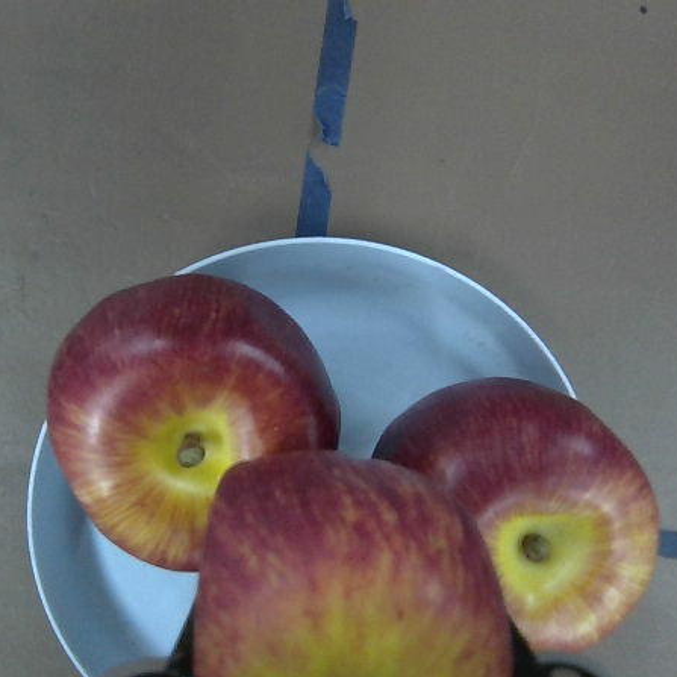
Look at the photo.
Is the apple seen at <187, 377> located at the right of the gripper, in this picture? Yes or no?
No
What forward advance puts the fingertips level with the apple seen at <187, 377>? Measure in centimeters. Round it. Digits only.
1
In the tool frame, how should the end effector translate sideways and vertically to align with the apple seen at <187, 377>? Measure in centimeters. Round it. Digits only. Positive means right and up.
-4, 5
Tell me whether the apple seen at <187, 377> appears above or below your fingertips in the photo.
Above
